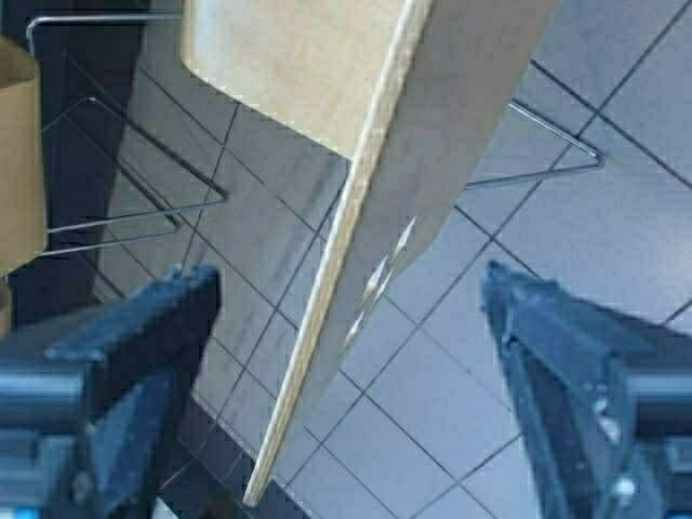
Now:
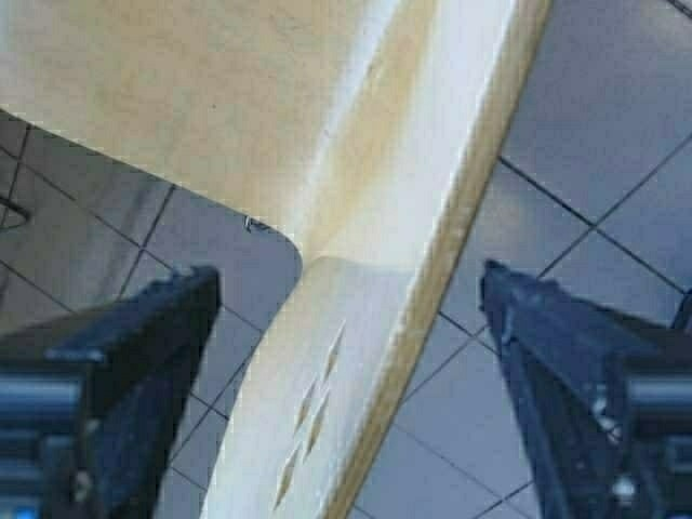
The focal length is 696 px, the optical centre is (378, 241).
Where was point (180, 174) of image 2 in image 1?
[335, 140]
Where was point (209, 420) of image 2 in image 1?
[359, 403]
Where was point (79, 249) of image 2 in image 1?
[263, 228]
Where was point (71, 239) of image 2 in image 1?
[258, 219]
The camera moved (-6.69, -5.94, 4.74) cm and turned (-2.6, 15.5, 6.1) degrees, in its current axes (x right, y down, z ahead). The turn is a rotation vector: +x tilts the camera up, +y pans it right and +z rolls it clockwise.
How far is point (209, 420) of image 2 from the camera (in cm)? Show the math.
In image 1: (359, 403)
Lens distortion: small
Without the rotation = (359, 403) rotated by (2.6, -15.5, -6.1) degrees = (183, 387)
Disparity in y = 387 - 420 = -33 px
Pixels from centre = 387 - 241 = 146 px
Depth = (focal length × move down - pixels from centre × move ahead) / disparity = (696 × (-5.94) - 146 × 4.74) / (-33) = (-4134.24 - 692.04) / (-33) = -4826.28 / (-33) = 146.3 cm
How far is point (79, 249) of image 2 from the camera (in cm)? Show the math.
In image 1: (263, 228)
Lens distortion: small
Without the rotation = (263, 228) rotated by (2.6, -15.5, -6.1) degrees = (53, 218)
Disparity in y = 218 - 249 = -31 px
Pixels from centre = 218 - 241 = -23 px
Depth = (focal length × move down - pixels from centre × move ahead) / disparity = (696 × (-5.94) - (-23) × 4.74) / (-31) = (-4134.24 - (-109.02)) / (-31) = -4025.22 / (-31) = 129.8 cm
